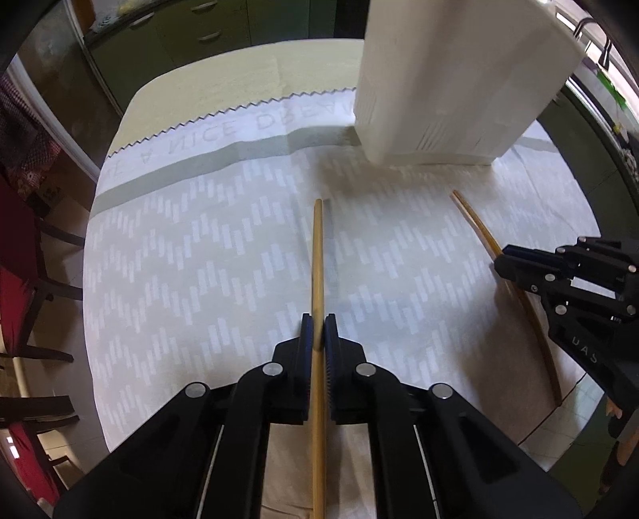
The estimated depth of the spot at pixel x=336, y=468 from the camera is 10.5 cm.
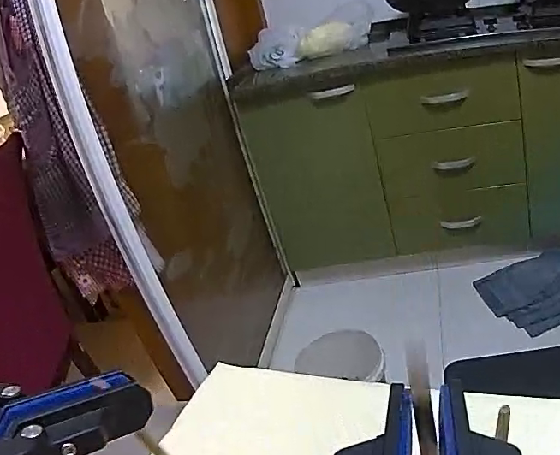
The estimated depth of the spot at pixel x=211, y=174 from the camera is 153.9 cm.
